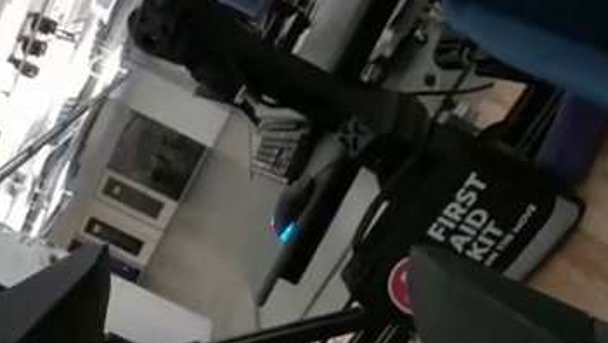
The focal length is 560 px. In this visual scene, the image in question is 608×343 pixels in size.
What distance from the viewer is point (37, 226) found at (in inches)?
177.15

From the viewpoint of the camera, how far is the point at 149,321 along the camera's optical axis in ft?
13.454

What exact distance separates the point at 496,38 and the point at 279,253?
2.621 ft

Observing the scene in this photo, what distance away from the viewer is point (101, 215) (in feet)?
15.272

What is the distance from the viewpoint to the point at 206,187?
15.645ft

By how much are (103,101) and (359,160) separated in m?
4.454

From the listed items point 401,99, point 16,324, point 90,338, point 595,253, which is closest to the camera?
point 16,324

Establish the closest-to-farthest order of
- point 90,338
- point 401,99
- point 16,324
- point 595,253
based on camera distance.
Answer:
point 16,324 → point 90,338 → point 595,253 → point 401,99

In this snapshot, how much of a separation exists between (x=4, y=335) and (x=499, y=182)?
18.31 inches

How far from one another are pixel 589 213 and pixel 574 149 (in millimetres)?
56

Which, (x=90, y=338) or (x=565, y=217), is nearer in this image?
(x=90, y=338)

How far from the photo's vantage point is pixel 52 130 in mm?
4462

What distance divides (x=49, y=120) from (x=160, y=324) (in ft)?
6.363

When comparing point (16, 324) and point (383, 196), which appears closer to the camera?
point (16, 324)

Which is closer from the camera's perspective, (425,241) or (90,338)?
(90,338)

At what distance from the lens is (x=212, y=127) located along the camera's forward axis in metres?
4.869

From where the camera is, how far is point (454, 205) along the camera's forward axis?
1.613 feet

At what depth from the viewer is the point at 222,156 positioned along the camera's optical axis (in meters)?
4.802

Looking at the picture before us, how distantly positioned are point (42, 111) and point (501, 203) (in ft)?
15.112

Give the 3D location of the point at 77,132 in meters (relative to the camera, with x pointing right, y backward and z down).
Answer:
(-1.944, -4.557, -0.336)

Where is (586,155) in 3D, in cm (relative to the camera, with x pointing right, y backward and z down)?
(23.5, -52.4, -1.4)

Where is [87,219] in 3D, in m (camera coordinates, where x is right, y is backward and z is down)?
(-1.874, -4.619, 0.414)

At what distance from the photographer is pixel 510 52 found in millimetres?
212
